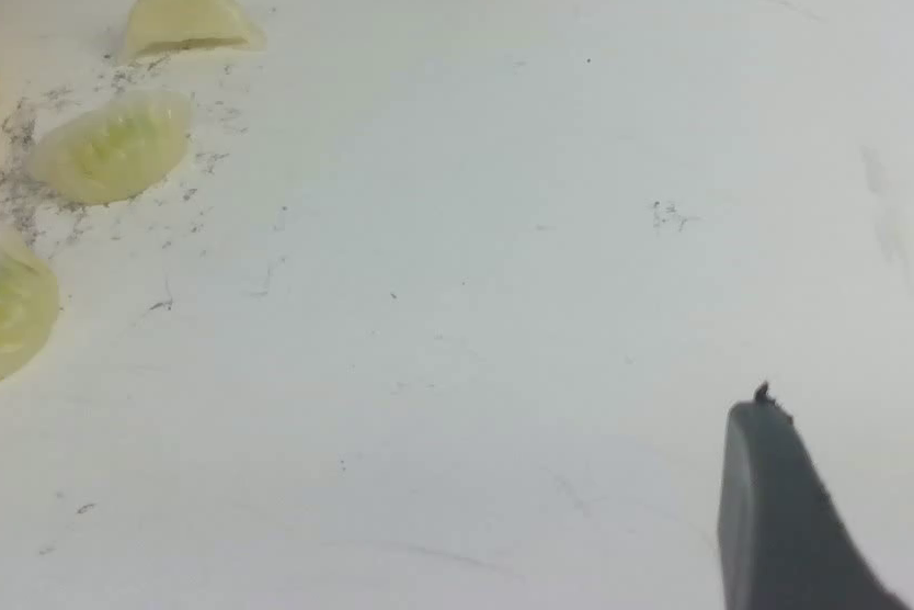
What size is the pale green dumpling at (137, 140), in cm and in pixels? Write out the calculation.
Actual span ≈ 5.5 cm
Edge pixels: (46, 184), (188, 117)
Span in the image = √((188 - 46)² + (184 - 117)²) = 157 px
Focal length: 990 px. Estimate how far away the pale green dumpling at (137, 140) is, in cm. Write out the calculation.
Depth = focal length · actual span / span in the image = 990 · 5.5 / 157 = 34.7 cm
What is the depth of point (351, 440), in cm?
27.0
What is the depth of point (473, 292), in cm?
30.5
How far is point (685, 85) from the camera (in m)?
0.368
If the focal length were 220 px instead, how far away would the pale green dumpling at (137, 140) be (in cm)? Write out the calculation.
Depth = focal length · actual span / span in the image = 220 · 5.5 / 157 = 7.7 cm
